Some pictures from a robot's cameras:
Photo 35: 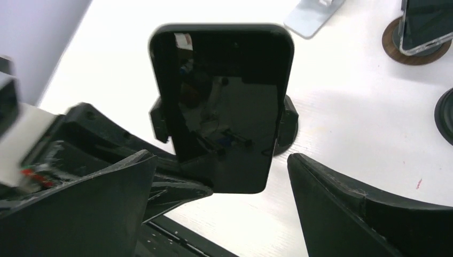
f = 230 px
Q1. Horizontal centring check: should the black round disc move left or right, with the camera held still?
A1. left

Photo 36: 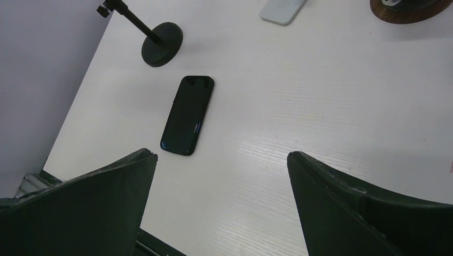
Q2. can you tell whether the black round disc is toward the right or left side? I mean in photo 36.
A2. left

